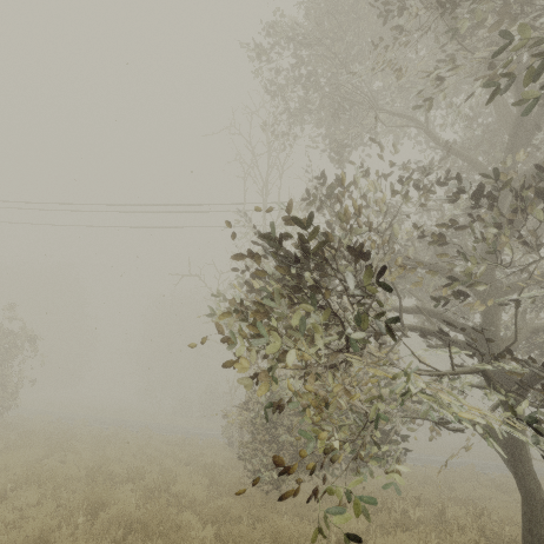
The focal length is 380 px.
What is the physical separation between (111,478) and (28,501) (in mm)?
2843

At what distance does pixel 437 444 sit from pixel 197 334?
2752cm

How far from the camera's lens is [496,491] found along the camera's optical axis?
14.0 metres

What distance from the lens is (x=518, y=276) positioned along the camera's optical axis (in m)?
10.9

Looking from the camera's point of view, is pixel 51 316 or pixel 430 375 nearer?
pixel 430 375

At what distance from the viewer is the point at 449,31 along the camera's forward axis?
5.08 metres

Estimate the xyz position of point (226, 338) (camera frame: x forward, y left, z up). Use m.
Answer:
(4.01, 0.51, -0.73)

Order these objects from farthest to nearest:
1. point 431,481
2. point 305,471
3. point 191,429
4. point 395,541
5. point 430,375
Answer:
point 191,429 > point 431,481 > point 305,471 > point 395,541 > point 430,375

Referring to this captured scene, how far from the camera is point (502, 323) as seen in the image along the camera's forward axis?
10.5 m

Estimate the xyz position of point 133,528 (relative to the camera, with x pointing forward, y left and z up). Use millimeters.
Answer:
(6402, 2529, -4671)

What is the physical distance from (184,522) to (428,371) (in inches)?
192

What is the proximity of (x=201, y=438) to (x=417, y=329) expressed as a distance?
17398 mm

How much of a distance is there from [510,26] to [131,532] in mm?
9879

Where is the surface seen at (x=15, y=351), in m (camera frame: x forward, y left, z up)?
(15.59, 11.33, -3.54)

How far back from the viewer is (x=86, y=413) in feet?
93.4

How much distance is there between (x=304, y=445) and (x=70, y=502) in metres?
5.47

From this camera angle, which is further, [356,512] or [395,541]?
[395,541]

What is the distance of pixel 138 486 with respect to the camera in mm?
8242

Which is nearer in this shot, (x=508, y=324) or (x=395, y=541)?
(x=395, y=541)

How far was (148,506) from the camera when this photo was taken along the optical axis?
21.5 ft

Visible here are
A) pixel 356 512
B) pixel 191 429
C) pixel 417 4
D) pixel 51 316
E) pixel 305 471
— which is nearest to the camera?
pixel 356 512

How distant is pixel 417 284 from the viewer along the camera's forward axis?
229 inches
